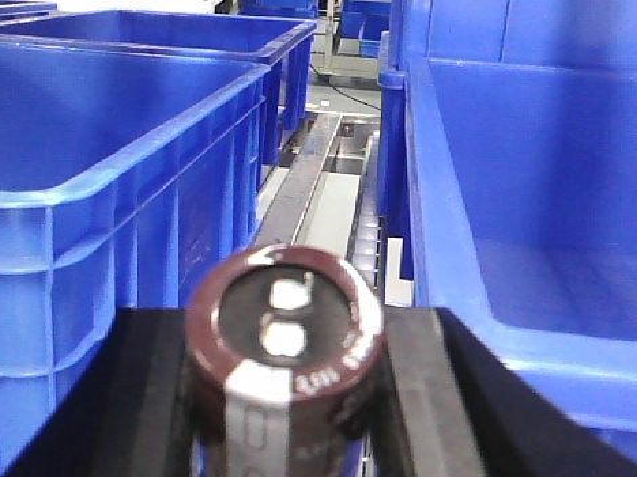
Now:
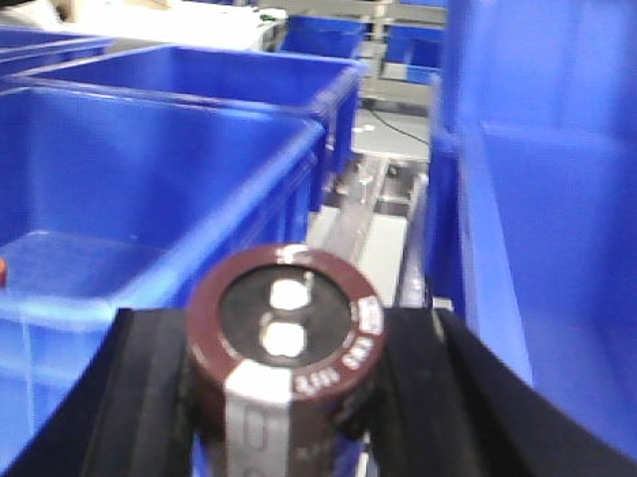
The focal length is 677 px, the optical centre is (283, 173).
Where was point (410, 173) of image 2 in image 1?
[364, 131]
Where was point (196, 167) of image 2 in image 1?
[145, 115]
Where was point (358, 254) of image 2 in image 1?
[313, 207]
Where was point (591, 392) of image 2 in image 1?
[541, 308]
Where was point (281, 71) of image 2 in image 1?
[231, 33]
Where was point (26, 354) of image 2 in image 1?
out of view
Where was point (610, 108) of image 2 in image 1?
[552, 34]
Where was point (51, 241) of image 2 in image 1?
out of view
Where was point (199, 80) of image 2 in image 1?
[148, 43]
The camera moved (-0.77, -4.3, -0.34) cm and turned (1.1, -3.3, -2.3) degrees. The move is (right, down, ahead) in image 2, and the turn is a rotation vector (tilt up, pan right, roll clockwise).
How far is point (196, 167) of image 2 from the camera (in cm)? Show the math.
In image 1: (145, 115)
Lens distortion: small
Corrected for the turn = (145, 115) rotated by (-1.1, 3.3, 2.3) degrees = (187, 124)
Shift in y = 124 − 167 = -43 px
Pixels from centre = 124 − 173 = -49 px
Depth = (focal length × move down − pixels from centre × move ahead) ÷ shift = (677 × (-4.3) − (-49) × (-0.34)) ÷ (-43) = (-2911.1 − 16.66) ÷ (-43) = -2927.76 ÷ (-43) = 68.1 cm
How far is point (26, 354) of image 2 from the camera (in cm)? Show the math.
In image 1: out of view, so can't triangulate
Estimated depth ≈ 26.8 cm
